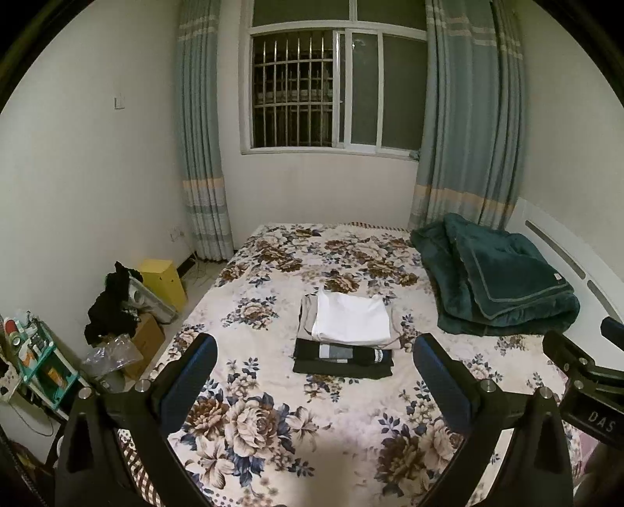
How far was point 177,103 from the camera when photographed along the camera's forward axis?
1.456m

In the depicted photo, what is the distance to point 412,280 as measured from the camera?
44.06 inches

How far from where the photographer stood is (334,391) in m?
0.658

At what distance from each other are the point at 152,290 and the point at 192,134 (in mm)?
1243

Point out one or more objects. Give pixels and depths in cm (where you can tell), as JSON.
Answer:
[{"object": "yellow box", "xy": [164, 280], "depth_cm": 140.0}, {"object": "folded dark green blanket", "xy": [499, 280], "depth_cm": 73.0}, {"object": "cluttered shelf", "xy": [34, 358]}, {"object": "floral bed", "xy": [273, 410], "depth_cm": 59.7}, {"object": "white folded garment", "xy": [351, 318], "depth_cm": 68.8}]

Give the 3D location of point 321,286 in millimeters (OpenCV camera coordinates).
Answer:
(36, 115, 1098)

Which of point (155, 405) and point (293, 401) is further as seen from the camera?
point (293, 401)

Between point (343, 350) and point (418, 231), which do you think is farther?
point (418, 231)

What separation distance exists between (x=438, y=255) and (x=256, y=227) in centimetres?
153.1

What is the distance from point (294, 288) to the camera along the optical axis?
1080 millimetres

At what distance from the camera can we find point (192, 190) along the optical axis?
179.5cm

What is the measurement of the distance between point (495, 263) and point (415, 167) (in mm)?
1050

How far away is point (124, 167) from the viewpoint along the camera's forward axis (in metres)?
1.146

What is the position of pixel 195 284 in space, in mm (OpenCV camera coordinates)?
(-1025, 202, 1868)

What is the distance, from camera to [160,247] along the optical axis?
1.682 meters

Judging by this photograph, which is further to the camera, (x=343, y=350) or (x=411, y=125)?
(x=411, y=125)

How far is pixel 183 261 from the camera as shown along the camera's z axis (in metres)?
1.992

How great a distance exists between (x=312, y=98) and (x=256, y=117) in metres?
0.514
